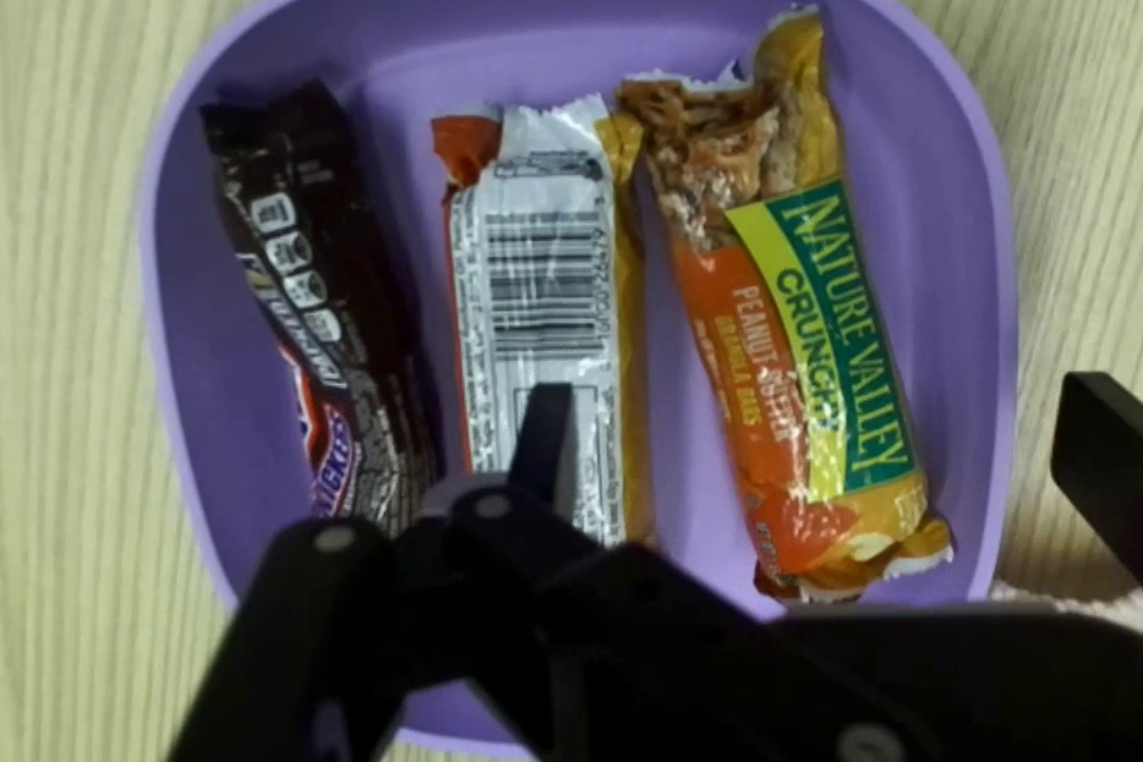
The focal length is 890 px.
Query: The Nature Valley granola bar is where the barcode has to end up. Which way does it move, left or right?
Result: Right.
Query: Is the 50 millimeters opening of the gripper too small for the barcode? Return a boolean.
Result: False
